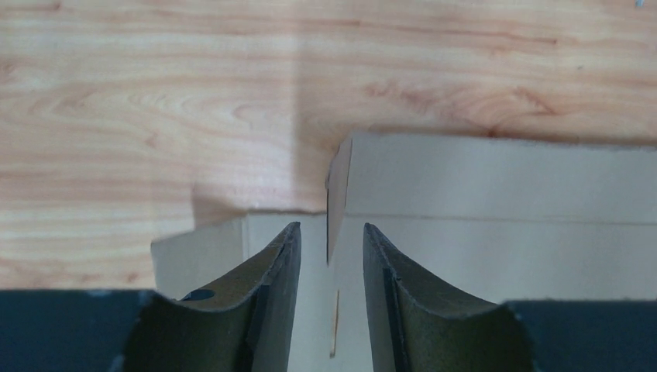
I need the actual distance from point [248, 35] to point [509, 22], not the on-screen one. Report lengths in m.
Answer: 0.158 meters
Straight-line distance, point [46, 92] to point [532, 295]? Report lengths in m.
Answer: 0.361 meters
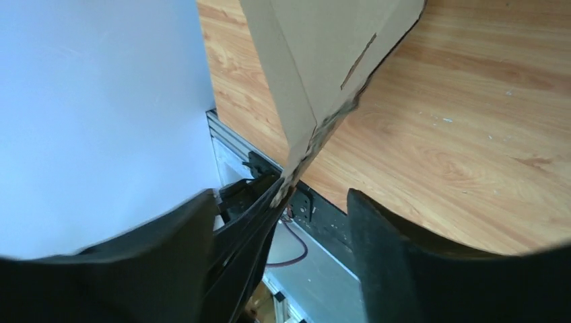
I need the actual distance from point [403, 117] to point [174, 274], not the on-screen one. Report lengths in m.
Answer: 0.286 meters
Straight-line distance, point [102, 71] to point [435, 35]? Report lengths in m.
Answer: 0.597 meters
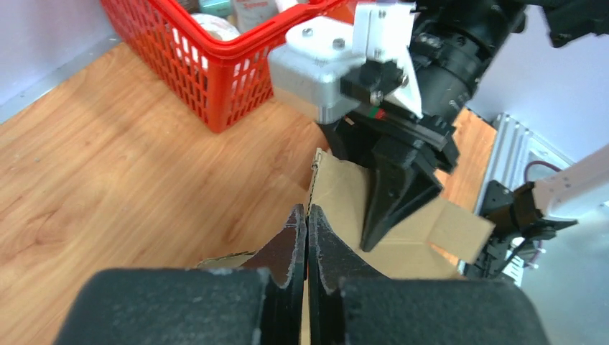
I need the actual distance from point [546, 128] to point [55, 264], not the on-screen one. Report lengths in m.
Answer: 0.972 meters
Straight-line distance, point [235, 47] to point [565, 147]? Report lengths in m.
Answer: 0.822 meters
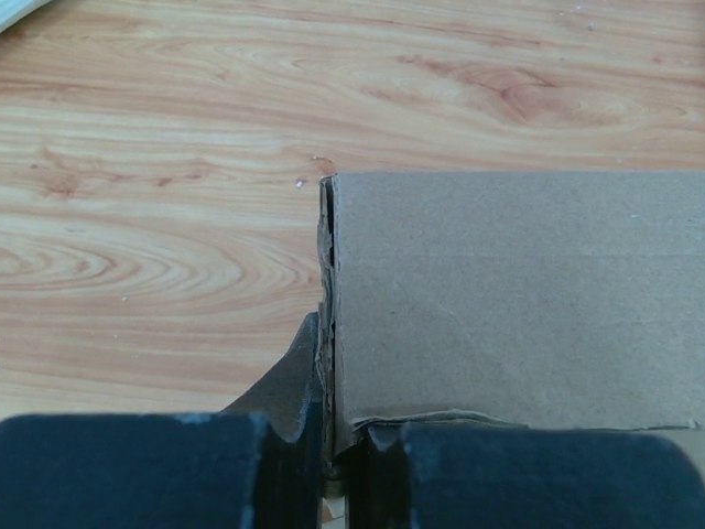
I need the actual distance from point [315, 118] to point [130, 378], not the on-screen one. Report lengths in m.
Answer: 0.220 meters
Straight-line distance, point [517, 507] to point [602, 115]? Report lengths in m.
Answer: 0.418 meters
